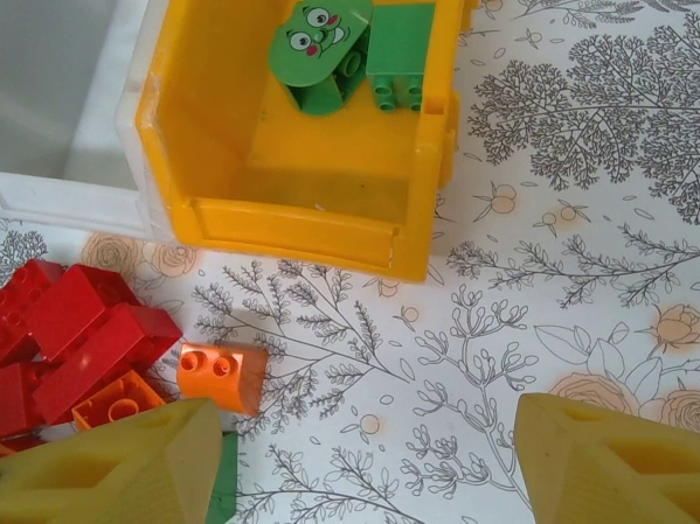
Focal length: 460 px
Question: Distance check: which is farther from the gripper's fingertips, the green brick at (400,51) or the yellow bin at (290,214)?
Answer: The green brick

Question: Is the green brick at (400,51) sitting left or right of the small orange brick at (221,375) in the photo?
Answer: Right

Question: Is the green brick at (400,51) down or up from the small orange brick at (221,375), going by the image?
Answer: Up

